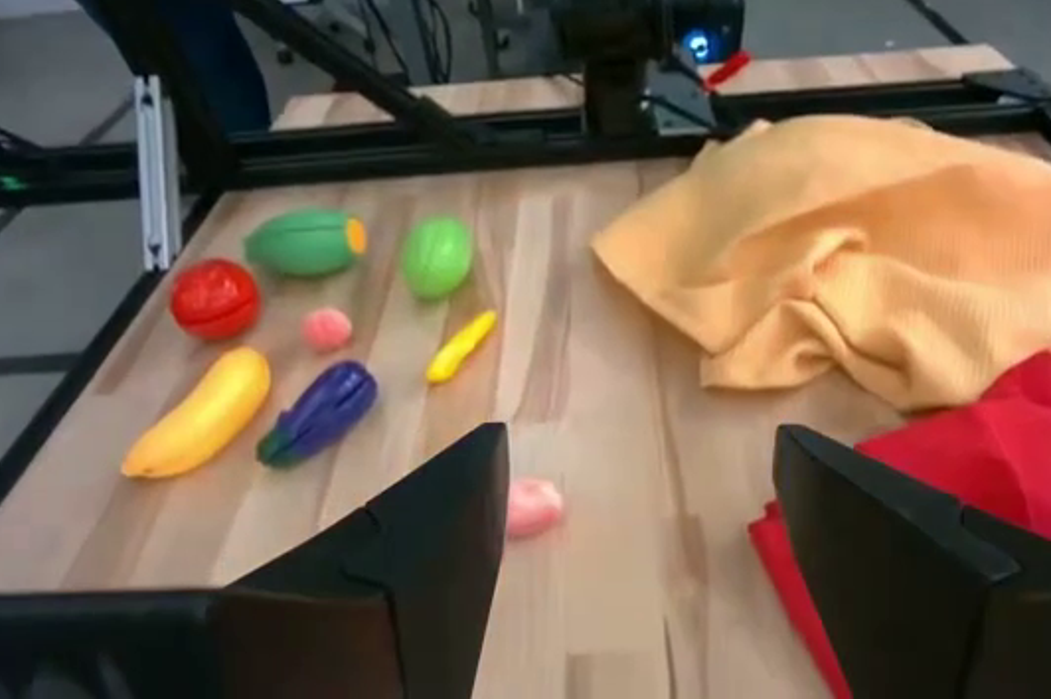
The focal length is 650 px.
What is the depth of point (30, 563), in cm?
32.1
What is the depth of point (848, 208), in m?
0.403
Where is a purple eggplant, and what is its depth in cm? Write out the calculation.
Position in the image: (334, 401)
Edge pixels: (271, 465), (366, 370)
Size in the image = √((366 - 271)² + (465 - 370)²) = 134 px
Physical size ≈ 7.0 cm
Depth = focal length · physical size / size in the image = 650 · 7.0 / 134 = 34.0 cm
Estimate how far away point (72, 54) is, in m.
3.130
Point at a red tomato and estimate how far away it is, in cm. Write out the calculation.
Position in the image: (216, 303)
Edge pixels: (215, 259), (215, 338)
Size in the image = 338 - 259 = 79 px
Physical size ≈ 5.2 cm
Depth = focal length · physical size / size in the image = 650 · 5.2 / 79 = 42.8 cm
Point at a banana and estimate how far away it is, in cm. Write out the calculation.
Position in the image: (212, 415)
Edge pixels: (182, 404), (224, 445)
Size in the image = √((224 - 182)² + (445 - 404)²) = 59 px
Physical size ≈ 3.2 cm
Depth = focal length · physical size / size in the image = 650 · 3.2 / 59 = 35.3 cm
